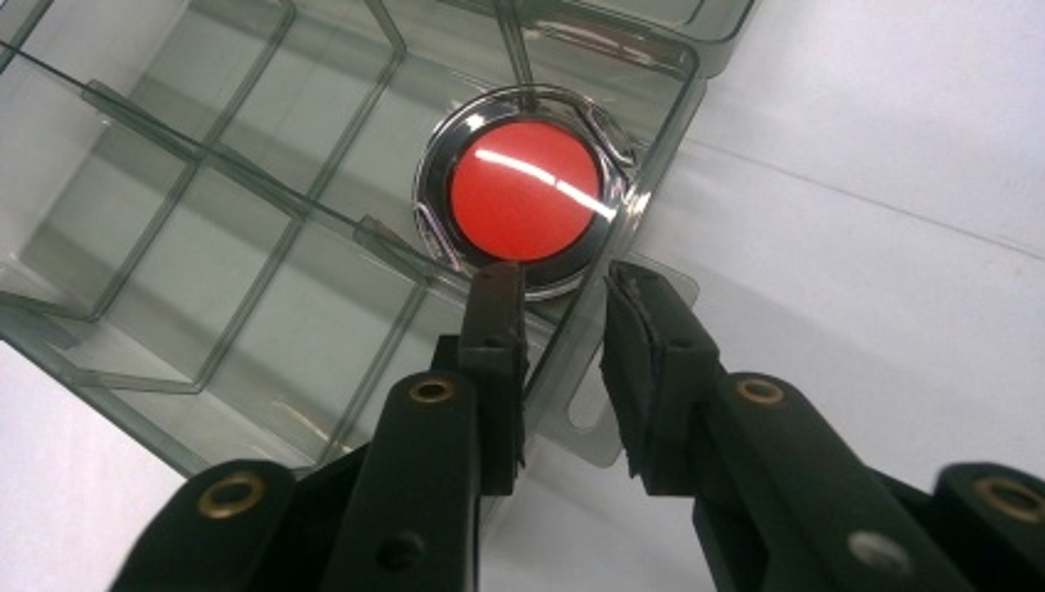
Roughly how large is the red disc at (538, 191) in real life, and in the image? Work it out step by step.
Real size ≈ 3.9 cm
Edge pixels: (452, 191), (597, 191)
Apparent size = 597 - 452 = 145 px
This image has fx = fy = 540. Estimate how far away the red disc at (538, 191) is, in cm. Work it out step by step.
Depth = focal length * real size / apparent size = 540 * 3.9 / 145 = 14.5 cm
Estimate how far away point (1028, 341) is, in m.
0.122
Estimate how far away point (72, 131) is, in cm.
19.5
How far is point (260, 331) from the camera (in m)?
0.160
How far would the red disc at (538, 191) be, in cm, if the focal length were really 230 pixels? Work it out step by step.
Depth = focal length * real size / apparent size = 230 * 3.9 / 145 = 6.2 cm
